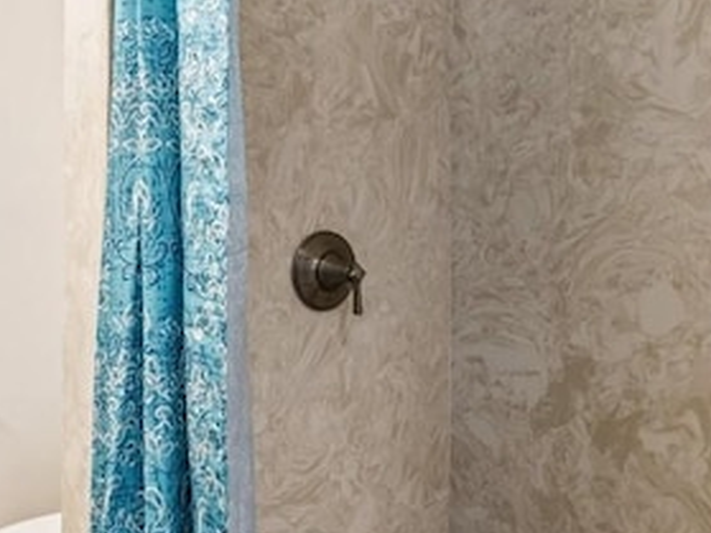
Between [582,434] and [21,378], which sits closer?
[582,434]

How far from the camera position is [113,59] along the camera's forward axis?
1092mm

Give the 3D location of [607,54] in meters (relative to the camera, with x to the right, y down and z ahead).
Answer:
(0.49, -0.41, 1.42)

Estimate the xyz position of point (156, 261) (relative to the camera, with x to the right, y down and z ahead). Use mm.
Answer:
(-259, -8, 966)

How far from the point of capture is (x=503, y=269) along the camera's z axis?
1.62 meters

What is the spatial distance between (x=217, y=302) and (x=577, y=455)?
923 millimetres

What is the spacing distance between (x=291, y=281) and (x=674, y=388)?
73 centimetres

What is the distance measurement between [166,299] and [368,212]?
0.68 meters

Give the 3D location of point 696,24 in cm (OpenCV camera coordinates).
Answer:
(60, -43, 130)

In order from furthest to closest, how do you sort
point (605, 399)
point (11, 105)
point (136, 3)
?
point (11, 105), point (605, 399), point (136, 3)

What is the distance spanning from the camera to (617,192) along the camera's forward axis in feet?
4.64

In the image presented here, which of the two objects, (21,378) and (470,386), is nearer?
(470,386)

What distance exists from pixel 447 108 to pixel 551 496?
87 cm

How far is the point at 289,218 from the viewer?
146 cm

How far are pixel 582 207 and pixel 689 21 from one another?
0.39 metres

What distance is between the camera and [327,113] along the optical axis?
1.50 m

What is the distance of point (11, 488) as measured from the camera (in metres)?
2.12

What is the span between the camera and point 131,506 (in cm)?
104

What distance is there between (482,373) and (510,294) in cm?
20

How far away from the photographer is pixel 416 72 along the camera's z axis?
1.64m

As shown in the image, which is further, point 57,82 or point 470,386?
point 57,82

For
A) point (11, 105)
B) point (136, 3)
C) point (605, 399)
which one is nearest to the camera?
point (136, 3)

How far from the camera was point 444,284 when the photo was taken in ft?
5.63
